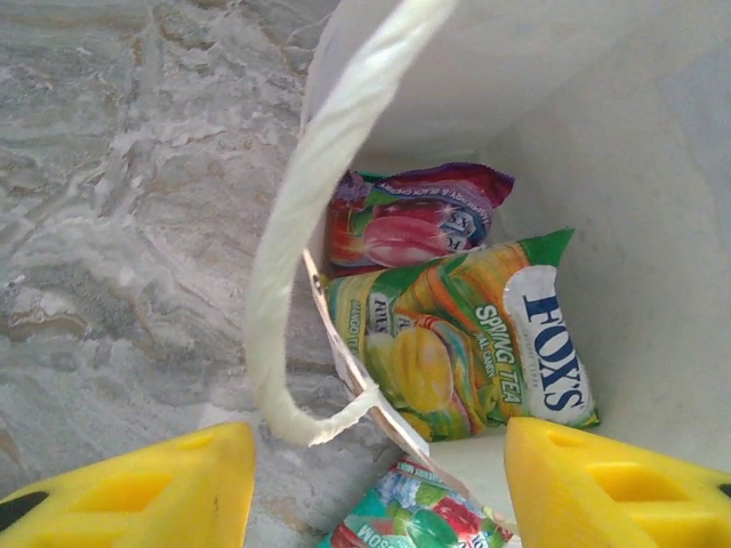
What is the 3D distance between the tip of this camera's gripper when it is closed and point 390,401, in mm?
168

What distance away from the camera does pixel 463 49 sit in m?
0.20

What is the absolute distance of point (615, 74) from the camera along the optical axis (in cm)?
21.7

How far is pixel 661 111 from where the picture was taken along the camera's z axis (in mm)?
203

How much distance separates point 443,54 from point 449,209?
0.09 m

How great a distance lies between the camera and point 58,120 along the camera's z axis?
1.132 ft

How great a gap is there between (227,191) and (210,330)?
114 millimetres

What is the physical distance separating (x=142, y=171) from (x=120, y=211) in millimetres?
36

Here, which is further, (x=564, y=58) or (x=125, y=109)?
(x=125, y=109)

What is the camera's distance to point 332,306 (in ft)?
0.84

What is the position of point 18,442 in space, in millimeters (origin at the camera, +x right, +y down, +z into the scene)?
(-255, 121, 321)

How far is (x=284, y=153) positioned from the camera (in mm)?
381

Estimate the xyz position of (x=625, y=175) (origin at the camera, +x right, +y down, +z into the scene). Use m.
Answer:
(0.132, -0.052, 0.231)

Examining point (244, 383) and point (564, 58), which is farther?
point (244, 383)

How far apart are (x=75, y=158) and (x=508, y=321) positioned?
342 millimetres

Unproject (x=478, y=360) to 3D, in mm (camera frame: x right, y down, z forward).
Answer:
(58, 46, 242)

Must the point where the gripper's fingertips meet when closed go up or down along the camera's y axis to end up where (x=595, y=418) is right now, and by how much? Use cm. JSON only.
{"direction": "down", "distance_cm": 4.7}

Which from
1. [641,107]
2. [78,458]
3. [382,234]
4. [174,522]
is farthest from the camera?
[78,458]

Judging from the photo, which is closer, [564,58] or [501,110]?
[564,58]

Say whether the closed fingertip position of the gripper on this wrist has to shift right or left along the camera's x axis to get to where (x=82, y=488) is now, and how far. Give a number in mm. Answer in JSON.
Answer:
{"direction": "left", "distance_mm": 43}

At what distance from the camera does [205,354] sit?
353mm

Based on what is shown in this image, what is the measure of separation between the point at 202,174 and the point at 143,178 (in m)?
0.04

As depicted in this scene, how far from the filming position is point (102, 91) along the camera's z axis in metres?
0.35

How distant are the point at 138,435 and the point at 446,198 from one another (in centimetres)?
28.6

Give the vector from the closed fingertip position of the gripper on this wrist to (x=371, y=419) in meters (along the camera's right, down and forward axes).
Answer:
(-0.001, 0.087, 0.283)

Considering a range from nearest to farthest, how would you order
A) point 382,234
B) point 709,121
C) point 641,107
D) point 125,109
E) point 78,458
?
point 709,121, point 641,107, point 382,234, point 78,458, point 125,109

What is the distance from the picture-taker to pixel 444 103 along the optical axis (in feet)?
0.86
